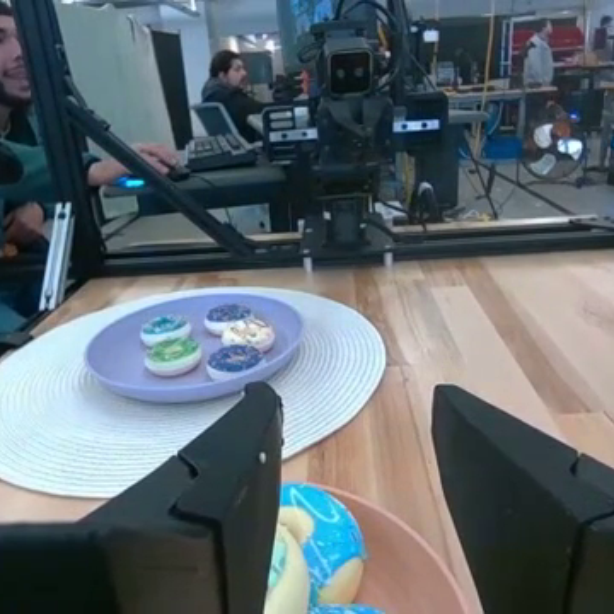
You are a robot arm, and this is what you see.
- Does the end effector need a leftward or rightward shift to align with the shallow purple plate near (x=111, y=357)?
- left
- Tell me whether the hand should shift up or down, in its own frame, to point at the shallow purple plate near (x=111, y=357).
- down
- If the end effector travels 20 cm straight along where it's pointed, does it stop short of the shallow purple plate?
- yes
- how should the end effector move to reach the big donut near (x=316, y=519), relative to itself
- 0.6 cm to the left, 13.4 cm down and 12.1 cm forward
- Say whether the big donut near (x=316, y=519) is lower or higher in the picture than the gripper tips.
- lower
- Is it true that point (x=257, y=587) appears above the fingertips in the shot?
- no
